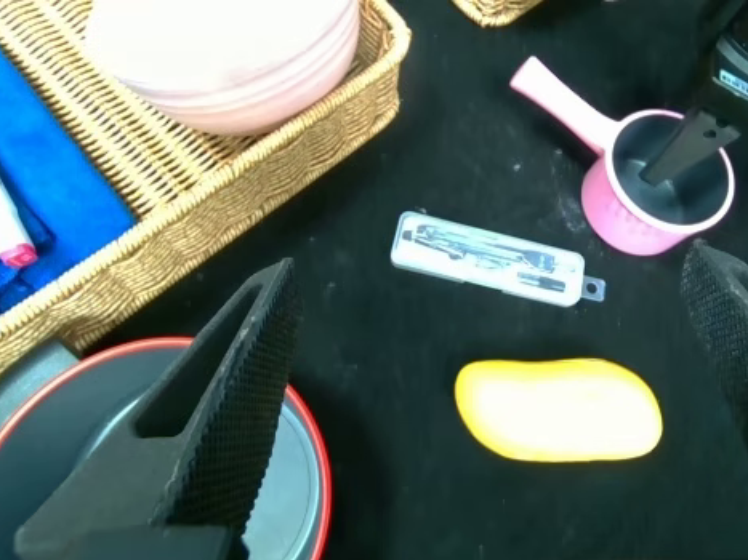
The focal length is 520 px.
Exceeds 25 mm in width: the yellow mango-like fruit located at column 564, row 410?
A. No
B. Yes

B

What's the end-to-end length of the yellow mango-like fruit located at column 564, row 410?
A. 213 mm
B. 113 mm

B

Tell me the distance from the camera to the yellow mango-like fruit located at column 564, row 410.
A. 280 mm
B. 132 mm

A

